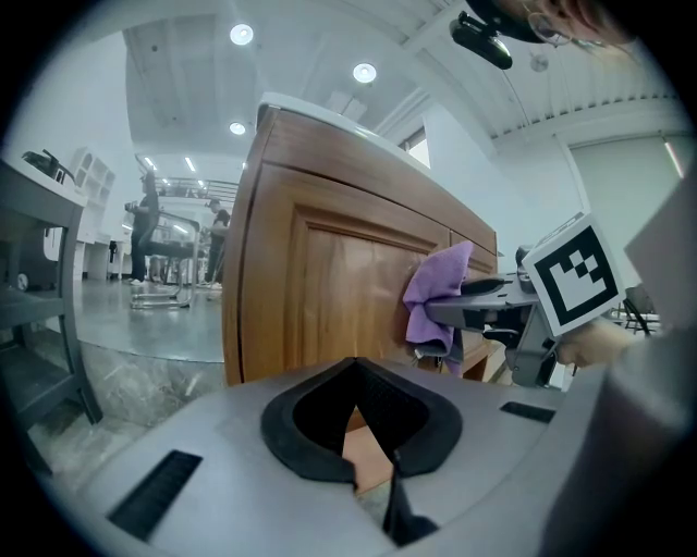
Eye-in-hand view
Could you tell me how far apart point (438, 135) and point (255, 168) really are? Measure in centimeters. 407.0
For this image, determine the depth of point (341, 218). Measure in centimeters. 15.6
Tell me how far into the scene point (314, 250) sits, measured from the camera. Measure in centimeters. 15.0
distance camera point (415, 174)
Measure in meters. 0.206
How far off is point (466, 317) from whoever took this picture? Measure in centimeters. 14.1
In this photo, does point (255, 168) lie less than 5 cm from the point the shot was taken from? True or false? False
